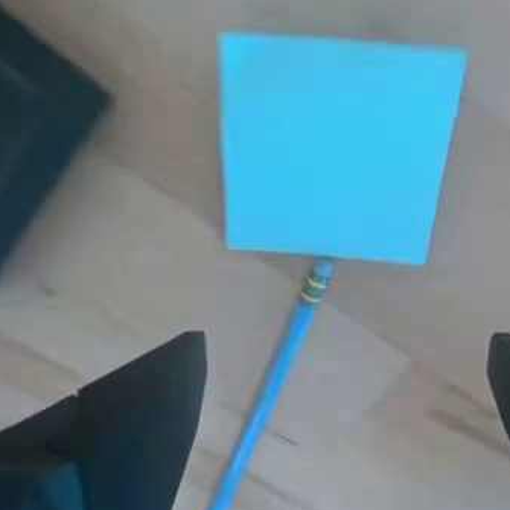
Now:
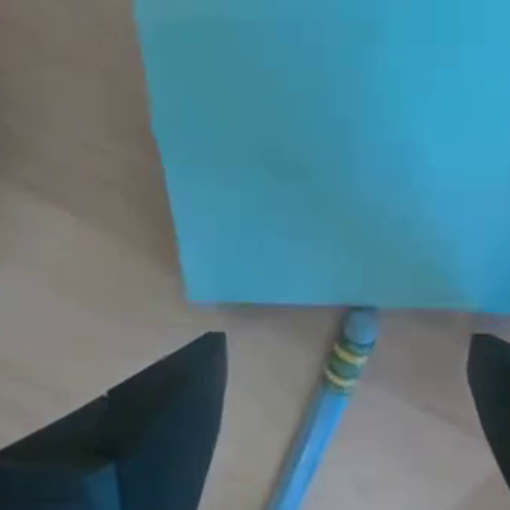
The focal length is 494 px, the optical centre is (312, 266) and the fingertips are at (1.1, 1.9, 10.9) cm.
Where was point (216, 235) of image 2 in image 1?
[250, 205]
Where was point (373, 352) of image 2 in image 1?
[330, 282]
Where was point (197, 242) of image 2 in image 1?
[239, 209]
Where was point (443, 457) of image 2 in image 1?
[370, 356]
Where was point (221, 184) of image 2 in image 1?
[256, 177]
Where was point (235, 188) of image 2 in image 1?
[262, 179]
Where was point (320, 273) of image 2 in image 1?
[302, 228]
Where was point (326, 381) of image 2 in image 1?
[302, 299]
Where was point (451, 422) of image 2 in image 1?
[374, 332]
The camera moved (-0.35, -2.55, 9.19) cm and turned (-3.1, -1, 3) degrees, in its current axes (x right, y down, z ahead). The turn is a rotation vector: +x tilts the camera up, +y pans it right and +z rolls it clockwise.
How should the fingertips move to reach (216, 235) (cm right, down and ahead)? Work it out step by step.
Match in image 1: (250, 205)
Lens distortion: small
Corrected for the turn = (250, 205) rotated by (3.1, 1, -3) degrees = (254, 181)
Disparity in y = 181 - 235 = -54 px
Pixels from centre = 181 - 266 = -85 px
Depth = (focal length · move down - pixels from centre · move ahead) / disparity = (494 · (-2.55) - (-85) · 9.19) / (-54) = (-1259.7 - (-781.15)) / (-54) = -478.55 / (-54) = 8.9 cm
Right of the camera = (x - centre x) · depth / focal length = (216 - 312) · 8.9 / 494 = -1.7 cm
Down from the camera = (y - centre y) · depth / focal length = (235 - 266) · 8.9 / 494 = -0.6 cm
From the fingertips = (right, down, depth) - fingertips = (-1.7, -0.6, 8.9) - (1.1, 1.9, 10.9) = (-2.8, -2.5, -2.0) cm
Is that point where the fingertips would close? no
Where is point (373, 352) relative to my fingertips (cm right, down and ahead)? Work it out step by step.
Match in image 1: (330, 282)
Lens distortion: small
Corrected for the turn = (330, 282) rotated by (3.1, 1, -3) degrees = (339, 254)
Disparity in y = 254 - 352 = -98 px
Pixels from centre = 254 - 266 = -12 px
Depth = (focal length · move down - pixels from centre · move ahead) / disparity = (494 · (-2.55) - (-12) · 9.19) / (-98) = (-1259.7 - (-110.28)) / (-98) = -1149.42 / (-98) = 11.7 cm
Right of the camera = (x - centre x) · depth / focal length = (373 - 312) · 11.7 / 494 = 1.4 cm
Down from the camera = (y - centre y) · depth / focal length = (352 - 266) · 11.7 / 494 = 2.0 cm
From the fingertips = (right, down, depth) - fingertips = (1.4, 2.0, 11.7) - (1.1, 1.9, 10.9) = (0.3, 0.1, 0.8) cm
Is that point where the fingertips would close? maybe
